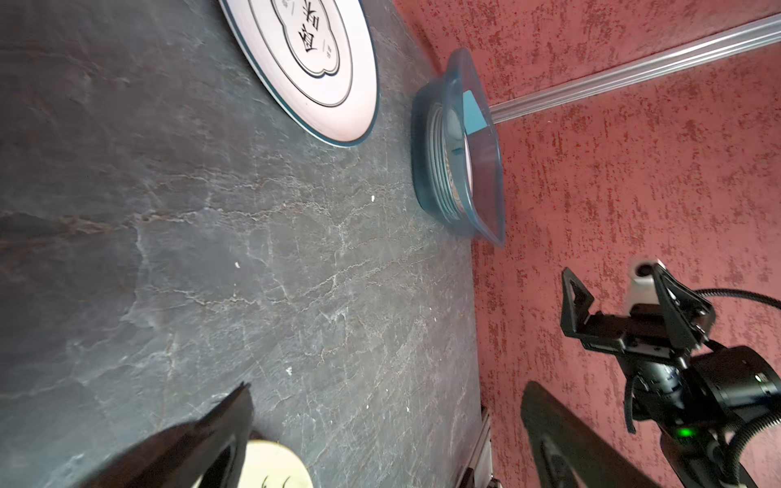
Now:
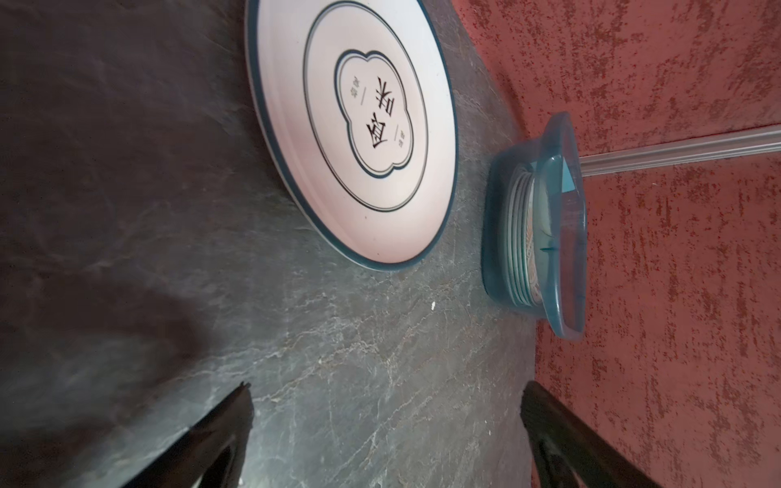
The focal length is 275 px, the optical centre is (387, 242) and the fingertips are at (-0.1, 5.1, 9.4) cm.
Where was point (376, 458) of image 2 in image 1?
[337, 294]
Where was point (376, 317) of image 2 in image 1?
[325, 189]
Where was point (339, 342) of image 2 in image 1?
[298, 196]
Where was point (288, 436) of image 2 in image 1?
[267, 248]
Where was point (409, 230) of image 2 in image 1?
[343, 123]
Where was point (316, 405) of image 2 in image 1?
[285, 235]
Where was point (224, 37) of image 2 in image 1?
out of view
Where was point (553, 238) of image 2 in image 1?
[460, 141]
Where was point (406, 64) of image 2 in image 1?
out of view
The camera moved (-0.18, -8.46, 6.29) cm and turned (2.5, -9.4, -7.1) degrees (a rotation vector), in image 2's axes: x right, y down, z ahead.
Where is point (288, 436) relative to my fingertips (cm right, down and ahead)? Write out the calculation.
Match in image 1: (267, 248)
Lens distortion: small
Corrected for the turn = (267, 248) rotated by (-2.5, 9.4, 7.1) degrees = (317, 248)
Shift in y = 248 - 436 = -188 px
Pixels from centre = 248 - 242 = 6 px
Depth = (focal length · move down - pixels from centre · move ahead) / shift = (275 · (-8.46) - 6 · 6.29) / (-188) = (-2326.5 - 37.74) / (-188) = -2364.24 / (-188) = 12.6 cm
Right of the camera ≈ -4.6 cm
Down from the camera ≈ 8.3 cm
Offset = (right, down, depth) - fingertips = (-4.6, 8.3, 12.6) - (-0.1, 5.1, 9.4) = (-4.5, 3.2, 3.2) cm
Would the fingertips close on that exact spot? no
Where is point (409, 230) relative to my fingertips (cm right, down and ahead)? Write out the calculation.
Match in image 1: (343, 123)
Lens distortion: small, but non-square pixels can throw off triangulation
Depth ≈ 20.0 cm
Right of the camera = (x - centre x) · depth / focal length = (409 - 387) · 20.0 / 275 = 1.6 cm
Down from the camera = (y - centre y) · depth / focal length = (230 - 242) · 20.0 / 275 = -0.9 cm
Offset = (right, down, depth) - fingertips = (1.6, -0.9, 20.0) - (-0.1, 5.1, 9.4) = (1.7, -6.0, 10.6) cm
Would the fingertips close on that exact spot? no
